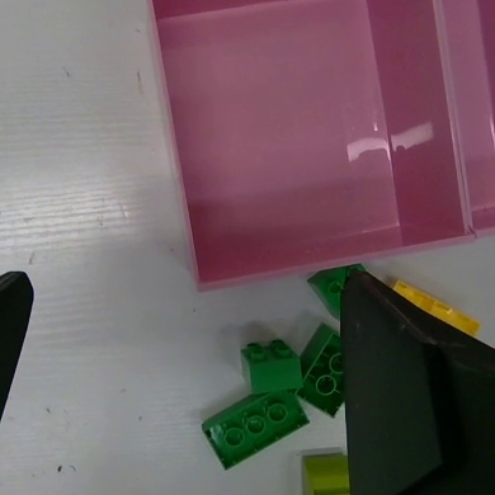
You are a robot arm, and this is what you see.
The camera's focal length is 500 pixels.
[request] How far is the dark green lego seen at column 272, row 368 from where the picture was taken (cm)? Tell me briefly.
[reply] The dark green lego seen at column 272, row 368 sits 29.9 centimetres from the camera.
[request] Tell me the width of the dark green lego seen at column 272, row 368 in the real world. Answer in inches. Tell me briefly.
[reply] Edge to edge, the dark green lego seen at column 272, row 368 spans 1.4 inches.
